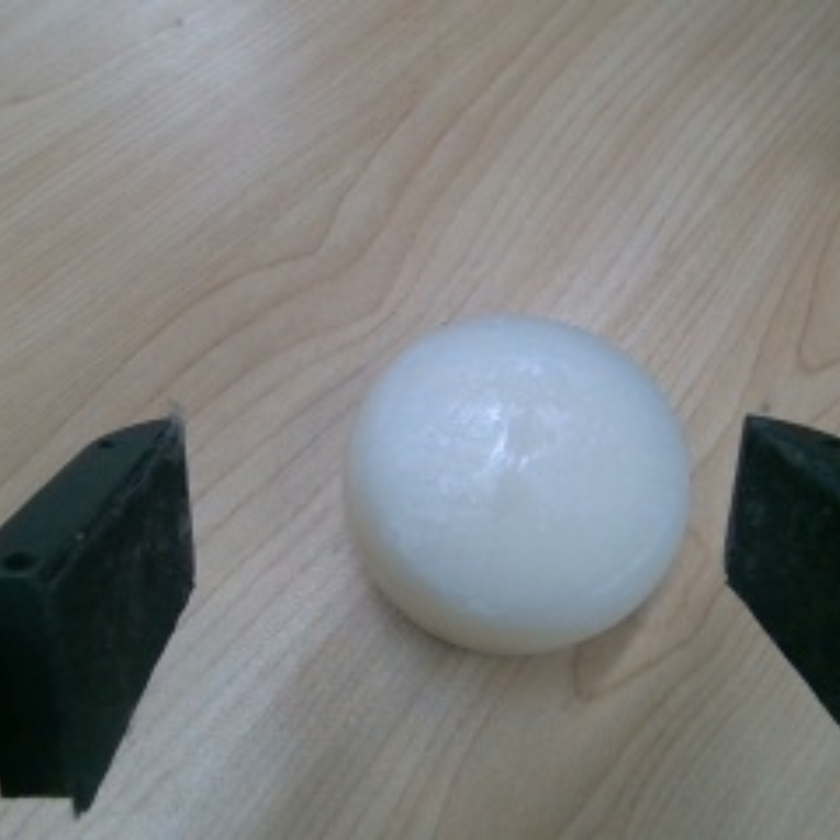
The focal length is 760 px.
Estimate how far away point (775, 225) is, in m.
0.202
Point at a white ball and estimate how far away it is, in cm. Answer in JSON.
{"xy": [519, 463], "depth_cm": 13.6}
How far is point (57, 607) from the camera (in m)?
0.066
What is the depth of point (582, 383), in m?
0.143
